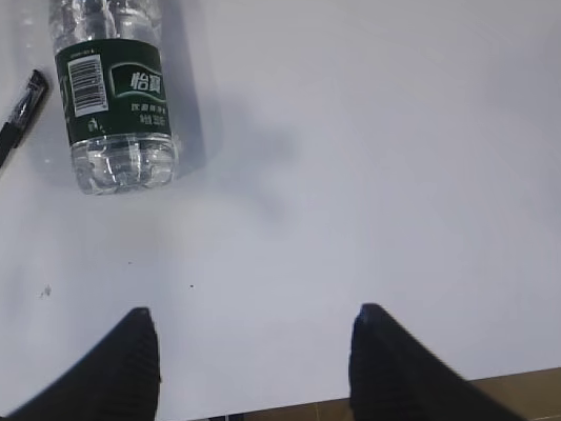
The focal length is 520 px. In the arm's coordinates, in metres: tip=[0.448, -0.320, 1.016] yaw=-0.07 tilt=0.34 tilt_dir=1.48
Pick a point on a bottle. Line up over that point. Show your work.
Bottle: pixel (103, 21)
Going straight down, the gripper lands at: (242, 222)
Offset right in the picture ≈ -0.077 m
Offset up in the picture ≈ 0.118 m
Picture right, in the arm's axes = (cos(yaw), sin(yaw)) = (cos(-0.07), sin(-0.07)) = (0.998, -0.070)
Picture up, in the arm's axes = (-sin(yaw), cos(yaw)) = (0.070, 0.998)
Move = offset right × picture right + offset up × picture up = -0.077 × (0.998, -0.070) + 0.118 × (0.070, 0.998) = (-0.069, 0.123) m
Goal = tip + move = (0.448, -0.320) + (-0.069, 0.123) = (0.379, -0.197) m
Distance to move = √((-0.069)² + 0.123²) = 0.141 m
Lined up already (within 0.02 m)? 0.141 ≥ 0.02, so no
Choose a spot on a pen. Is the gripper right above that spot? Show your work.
Pen: pixel (26, 108)
Going straight down, the gripper lands at: (242, 222)
Offset right in the picture ≈ -0.140 m
Offset up in the picture ≈ 0.074 m
Picture right, in the arm's axes = (cos(yaw), sin(yaw)) = (cos(-0.07), sin(-0.07)) = (0.998, -0.070)
Picture up, in the arm's axes = (-sin(yaw), cos(yaw)) = (0.070, 0.998)
Move = offset right × picture right + offset up × picture up = -0.140 × (0.998, -0.070) + 0.074 × (0.070, 0.998) = (-0.135, 0.084) m
Goal = tip + move = (0.448, -0.320) + (-0.135, 0.084) = (0.313, -0.236) m
Distance to move = √((-0.135)² + 0.084²) = 0.159 m
Lined up (within 0.02 m)? 0.159 ≥ 0.02, so no
